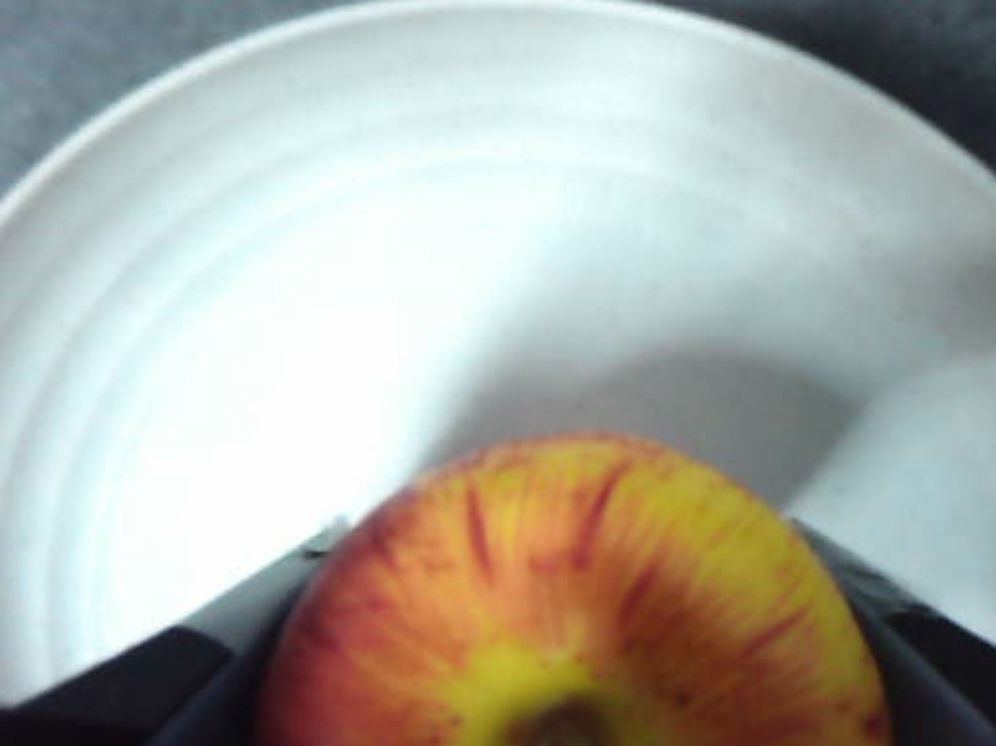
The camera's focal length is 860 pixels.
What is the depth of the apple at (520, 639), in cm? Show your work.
Actual span ≈ 6.2 cm
Edges: (279, 639), (864, 639)
Apparent span = 864 - 279 = 585 px
Depth = focal length * actual span / apparent span = 860 * 6.2 / 585 = 9.1 cm
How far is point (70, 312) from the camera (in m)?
0.138
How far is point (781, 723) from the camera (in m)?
0.083
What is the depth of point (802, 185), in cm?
12.3
